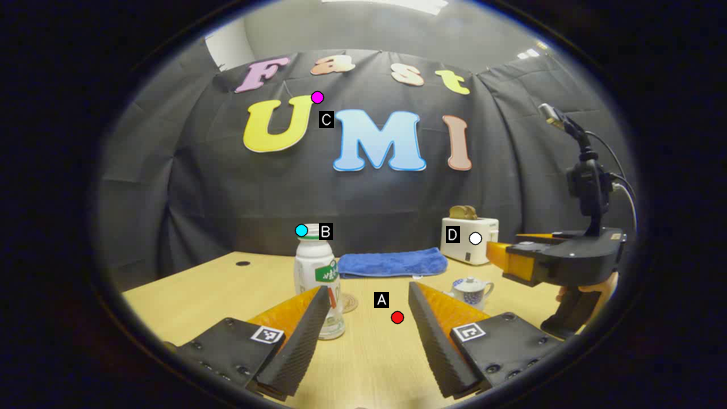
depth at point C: 673 millimeters
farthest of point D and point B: Point D
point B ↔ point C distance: 766 millimeters
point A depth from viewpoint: 288 millimeters
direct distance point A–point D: 405 millimeters
